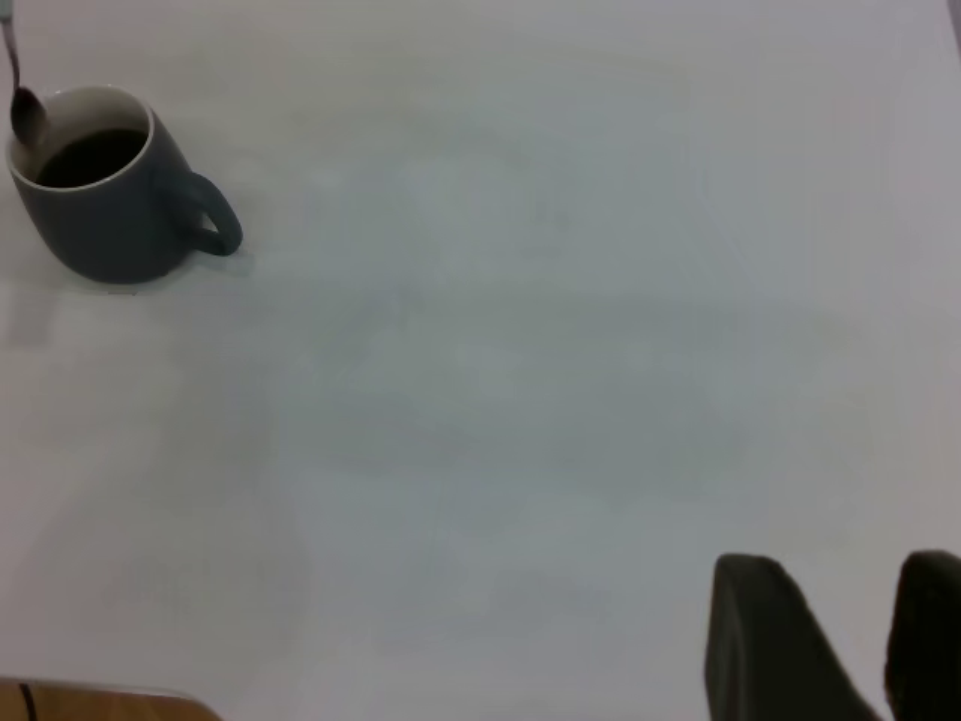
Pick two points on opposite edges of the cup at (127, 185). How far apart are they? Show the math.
True size ≈ 9.9 cm
Opposite edges: (51, 249), (175, 146)
Apparent size = √((175 - 51)² + (249 - 146)²) = 161 px
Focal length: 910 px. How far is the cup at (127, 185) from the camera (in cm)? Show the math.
Depth = focal length · true size / apparent size = 910 · 9.9 / 161 = 56.0 cm
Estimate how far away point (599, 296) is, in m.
0.572
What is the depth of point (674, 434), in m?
0.524
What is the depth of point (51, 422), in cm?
52.9
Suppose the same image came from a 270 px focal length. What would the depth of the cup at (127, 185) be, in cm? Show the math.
Depth = focal length · true size / apparent size = 270 · 9.9 / 161 = 16.6 cm
